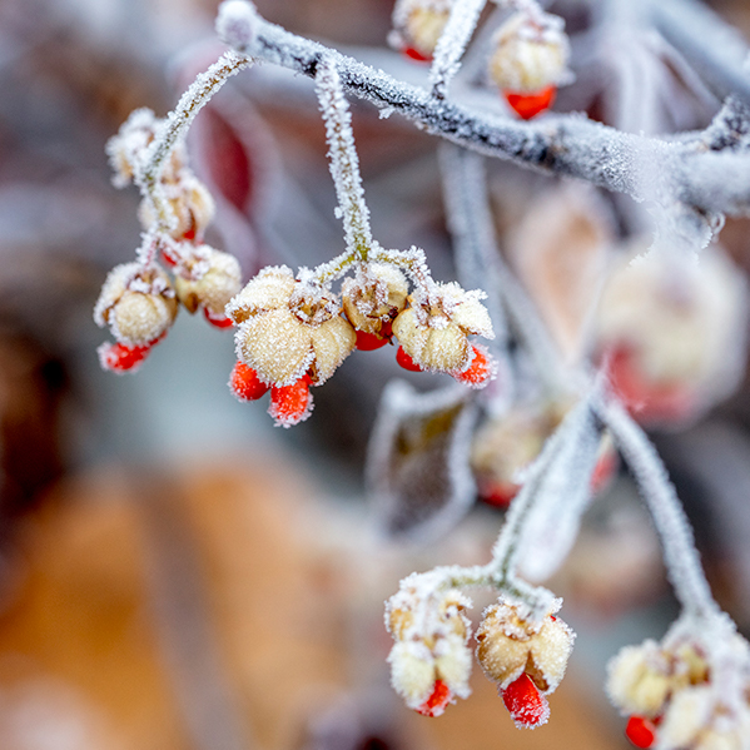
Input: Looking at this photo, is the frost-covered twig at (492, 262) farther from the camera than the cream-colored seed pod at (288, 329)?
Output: yes
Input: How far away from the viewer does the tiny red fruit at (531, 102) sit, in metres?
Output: approx. 0.149 m
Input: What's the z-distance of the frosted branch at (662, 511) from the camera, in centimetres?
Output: approx. 14.9 cm
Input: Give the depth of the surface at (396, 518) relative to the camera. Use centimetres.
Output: approx. 19.4 cm
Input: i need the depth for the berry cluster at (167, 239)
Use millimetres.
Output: approx. 135 mm
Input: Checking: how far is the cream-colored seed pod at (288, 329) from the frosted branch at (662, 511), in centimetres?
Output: approx. 5.3 cm
